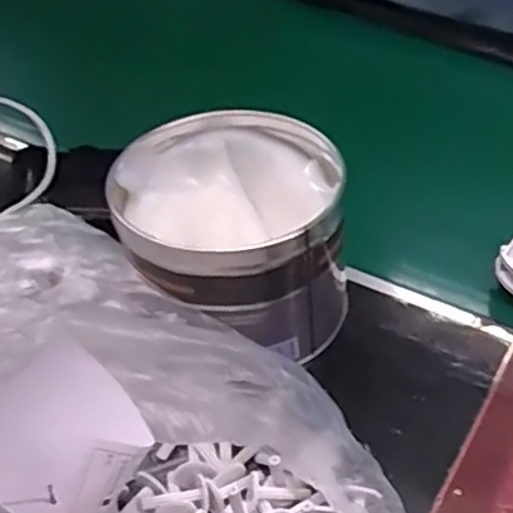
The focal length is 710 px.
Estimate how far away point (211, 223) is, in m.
0.374
